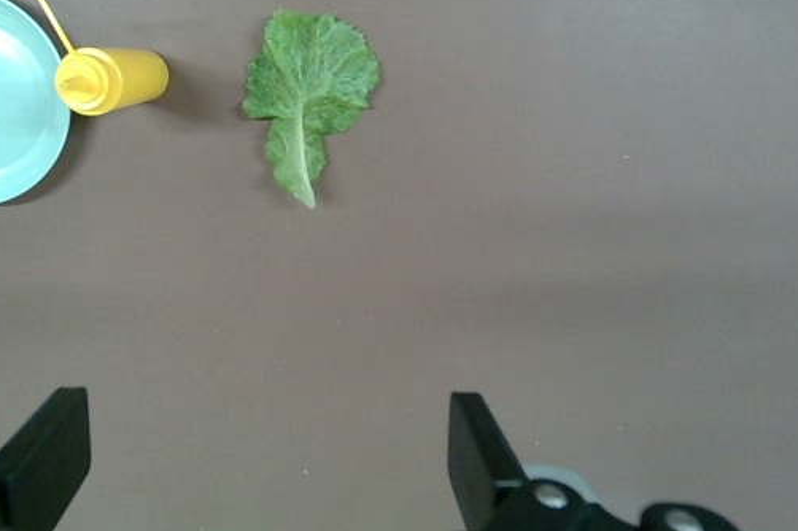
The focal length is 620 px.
Operator: Relative to the gripper, which way, right or left in the camera view, is the yellow squeeze bottle @ (113, 83)'s sideways misalignment?
Robot: Left
Operator: Suppose a robot must pull the yellow squeeze bottle @ (113, 83), not push it, so it ends up further off-centre in the image. Which side of the yellow squeeze bottle @ (113, 83) should the gripper hold, right or left?
Robot: Left
